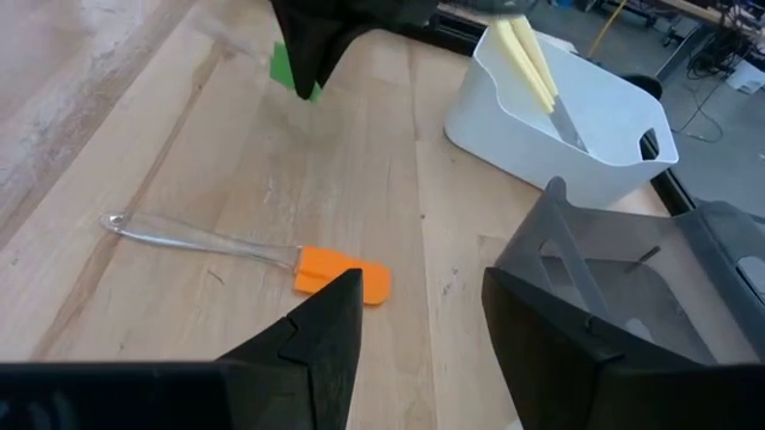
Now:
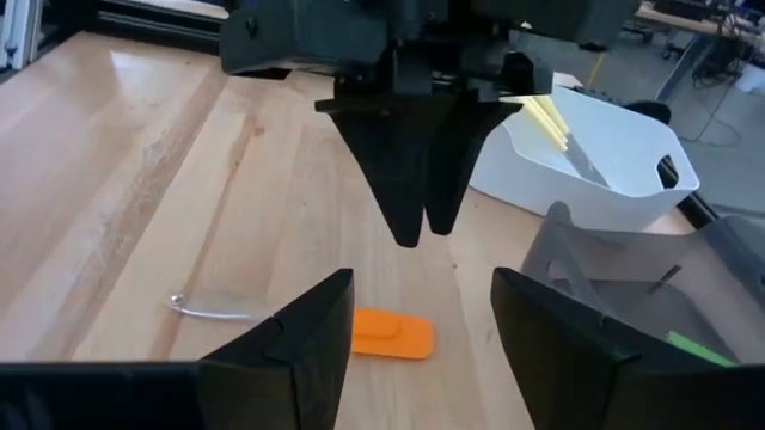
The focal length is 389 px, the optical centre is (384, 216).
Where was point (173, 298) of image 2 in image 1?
[112, 218]
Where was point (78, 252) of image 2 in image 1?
[3, 158]
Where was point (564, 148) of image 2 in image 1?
[550, 110]
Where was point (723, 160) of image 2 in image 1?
[703, 154]
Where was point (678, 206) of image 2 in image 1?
[654, 179]
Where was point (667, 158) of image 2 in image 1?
[651, 131]
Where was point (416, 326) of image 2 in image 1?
[373, 272]
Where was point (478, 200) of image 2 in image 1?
[456, 155]
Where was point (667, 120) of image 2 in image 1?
[658, 96]
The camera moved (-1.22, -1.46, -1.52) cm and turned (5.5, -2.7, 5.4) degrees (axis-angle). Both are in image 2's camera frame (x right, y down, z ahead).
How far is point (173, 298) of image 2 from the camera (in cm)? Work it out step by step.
Same point in image 1: (112, 218)
Lens distortion: small
Corrected for the turn = (112, 218) rotated by (-5.5, 2.7, -5.4) degrees = (139, 279)
Disparity in x = 139 - 173 = -34 px
Pixels from centre = 139 - 384 = -245 px
Depth = (focal length * move right - pixels from centre * move ahead) / disparity = (389 * (-1.22) - (-245) * (-1.52)) / (-34) = (-474.58 - 372.4) / (-34) = -846.98 / (-34) = 24.9 cm
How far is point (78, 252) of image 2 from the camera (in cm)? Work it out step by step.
Same point in image 1: (3, 158)
Lens distortion: small
Corrected for the turn = (3, 158) rotated by (-5.5, 2.7, -5.4) degrees = (37, 231)
Disparity in x = 37 - 78 = -41 px
Pixels from centre = 37 - 384 = -347 px
Depth = (focal length * move right - pixels from centre * move ahead) / disparity = (389 * (-1.22) - (-347) * (-1.52)) / (-41) = (-474.58 - 527.44) / (-41) = -1002.02 / (-41) = 24.4 cm
